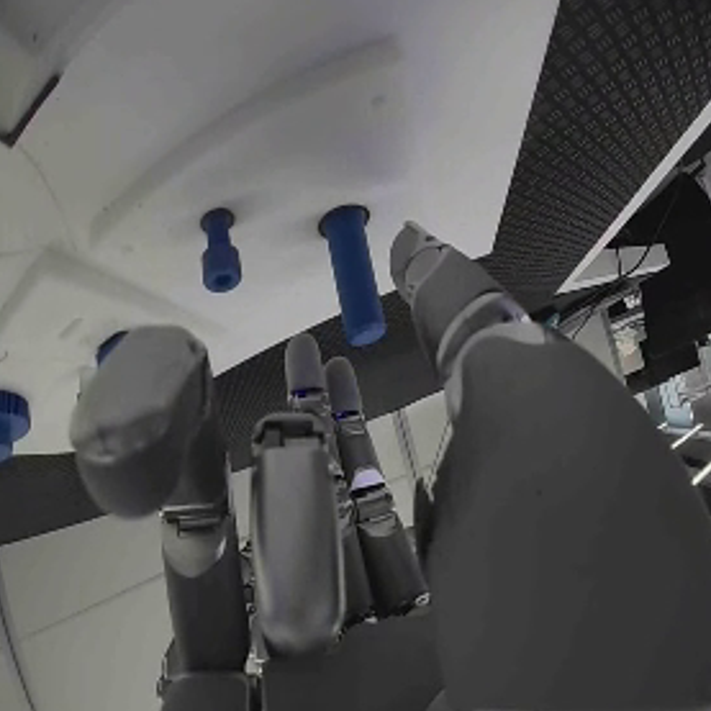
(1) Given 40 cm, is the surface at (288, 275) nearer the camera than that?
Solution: yes
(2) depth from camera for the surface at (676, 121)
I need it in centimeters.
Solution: 12.5 cm
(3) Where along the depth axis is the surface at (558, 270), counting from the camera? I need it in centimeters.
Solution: 33.5 cm
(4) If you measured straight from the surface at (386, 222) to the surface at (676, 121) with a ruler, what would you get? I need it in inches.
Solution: 6.8 in
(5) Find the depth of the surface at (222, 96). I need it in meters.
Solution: 0.081 m
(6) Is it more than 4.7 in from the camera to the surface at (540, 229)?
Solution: yes
